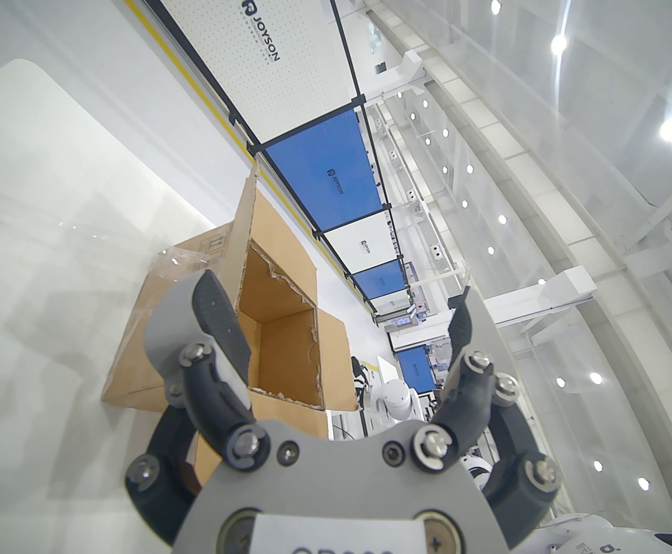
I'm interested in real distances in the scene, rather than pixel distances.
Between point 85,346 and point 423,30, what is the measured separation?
27.998 feet

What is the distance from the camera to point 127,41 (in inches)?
48.18

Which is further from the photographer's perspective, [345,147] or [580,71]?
[580,71]

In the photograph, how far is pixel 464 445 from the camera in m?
0.06

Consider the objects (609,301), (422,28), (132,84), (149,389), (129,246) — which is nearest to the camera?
(149,389)

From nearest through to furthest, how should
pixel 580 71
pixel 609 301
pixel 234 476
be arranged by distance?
pixel 234 476 < pixel 580 71 < pixel 609 301

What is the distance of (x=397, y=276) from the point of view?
15.512ft

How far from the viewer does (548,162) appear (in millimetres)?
4150

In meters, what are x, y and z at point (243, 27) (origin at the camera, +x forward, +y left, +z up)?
(1.578, 0.666, 1.690)

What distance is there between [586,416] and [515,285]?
9.225 ft

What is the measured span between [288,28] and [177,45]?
0.79 meters

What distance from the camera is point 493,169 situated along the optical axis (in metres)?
5.15

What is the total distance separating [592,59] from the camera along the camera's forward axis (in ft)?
8.94

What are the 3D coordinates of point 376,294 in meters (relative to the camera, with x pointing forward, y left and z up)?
(5.227, -0.728, -0.348)

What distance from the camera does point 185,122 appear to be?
155.0cm

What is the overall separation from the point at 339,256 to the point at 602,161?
4.01 meters

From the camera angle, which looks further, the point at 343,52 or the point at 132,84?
the point at 343,52

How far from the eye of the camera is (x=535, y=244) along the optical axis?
4.70 meters

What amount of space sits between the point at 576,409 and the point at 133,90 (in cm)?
746.8

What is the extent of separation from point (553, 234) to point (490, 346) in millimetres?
5762

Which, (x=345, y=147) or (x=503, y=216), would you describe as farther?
(x=503, y=216)

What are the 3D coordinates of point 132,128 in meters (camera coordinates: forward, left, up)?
(1.152, 1.025, 0.724)

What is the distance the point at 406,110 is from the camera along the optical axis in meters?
6.89
